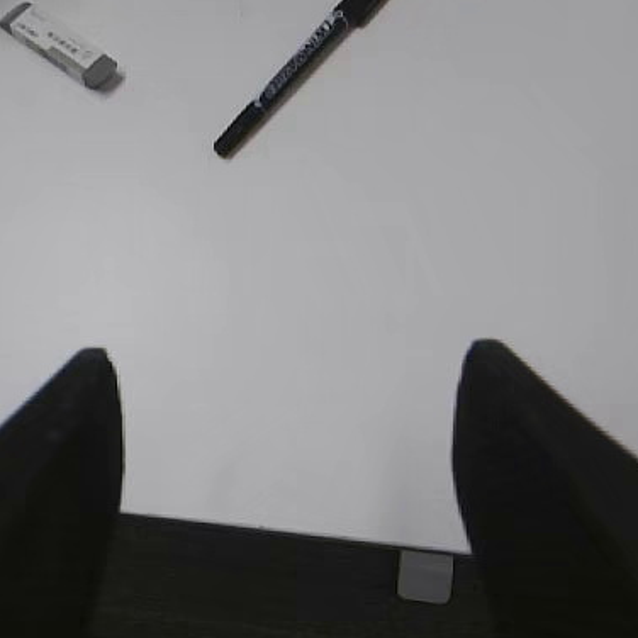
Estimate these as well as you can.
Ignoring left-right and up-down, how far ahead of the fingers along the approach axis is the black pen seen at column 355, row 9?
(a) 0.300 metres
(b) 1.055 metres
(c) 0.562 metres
(a)
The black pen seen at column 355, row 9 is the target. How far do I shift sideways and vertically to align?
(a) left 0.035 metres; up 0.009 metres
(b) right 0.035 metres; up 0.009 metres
(b)
